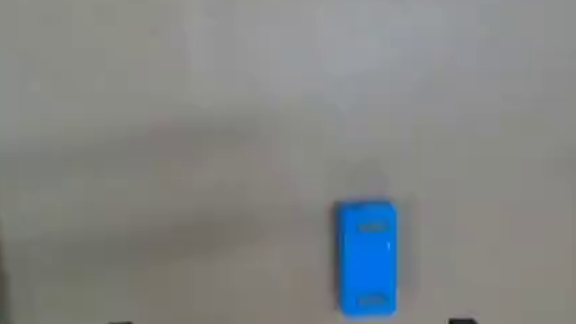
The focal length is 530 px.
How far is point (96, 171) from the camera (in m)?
0.497
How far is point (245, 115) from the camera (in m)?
0.503
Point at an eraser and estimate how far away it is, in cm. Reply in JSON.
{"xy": [365, 256], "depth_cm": 49.7}
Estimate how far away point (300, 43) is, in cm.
50.1
